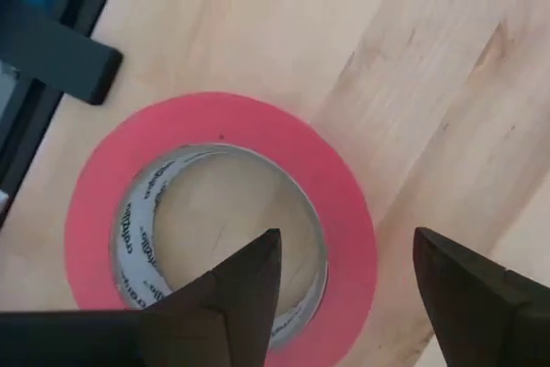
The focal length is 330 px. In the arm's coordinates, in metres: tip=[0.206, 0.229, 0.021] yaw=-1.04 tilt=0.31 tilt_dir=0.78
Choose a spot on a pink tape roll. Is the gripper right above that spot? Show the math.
Pink tape roll: at (205, 118)
Spot straight below the gripper: (350, 237)
Gap right in the image ≈ -0.051 m
Gap up in the image ≈ 0.040 m
Image right, in the arm's axes = (cos(yaw), sin(yaw)) = (cos(-1.04), sin(-1.04)) = (0.506, -0.862)
Image up, in the arm's axes = (-sin(yaw), cos(yaw)) = (0.862, 0.506)
Move = gap right × image right + gap up × image up = -0.051 × (0.506, -0.862) + 0.040 × (0.862, 0.506) = (0.009, 0.064) m
New position = tip + move = (0.206, 0.229) + (0.009, 0.064) = (0.215, 0.293) m
Distance to move = √(0.009² + 0.064²) = 0.065 m
Lined up (within 0.02 m)? 0.065 ≥ 0.02, so no
